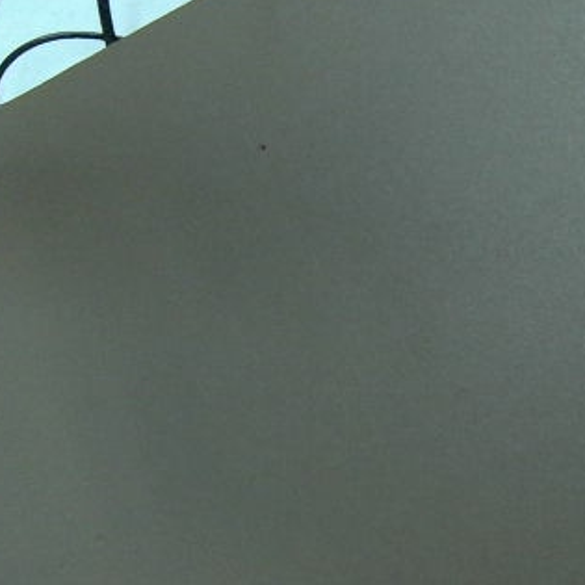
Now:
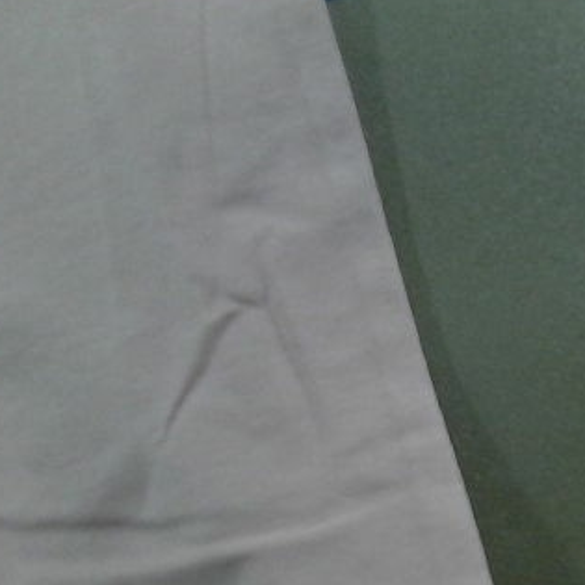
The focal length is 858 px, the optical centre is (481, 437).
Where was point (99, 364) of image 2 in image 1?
out of view
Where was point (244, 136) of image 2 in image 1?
out of view
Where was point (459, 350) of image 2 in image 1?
out of view
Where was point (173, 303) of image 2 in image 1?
out of view
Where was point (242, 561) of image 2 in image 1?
out of view
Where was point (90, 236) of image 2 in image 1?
out of view
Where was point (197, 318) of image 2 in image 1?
out of view
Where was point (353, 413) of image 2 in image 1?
out of view
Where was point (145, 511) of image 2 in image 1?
out of view
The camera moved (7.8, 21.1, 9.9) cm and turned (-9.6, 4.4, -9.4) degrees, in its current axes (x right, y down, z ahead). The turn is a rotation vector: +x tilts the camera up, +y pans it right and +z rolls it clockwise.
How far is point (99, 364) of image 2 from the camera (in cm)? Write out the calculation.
Same point in image 1: out of view, so can't triangulate
Depth: about 17.0 cm
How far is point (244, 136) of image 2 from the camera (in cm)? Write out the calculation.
Same point in image 1: out of view, so can't triangulate
Depth: about 16.8 cm
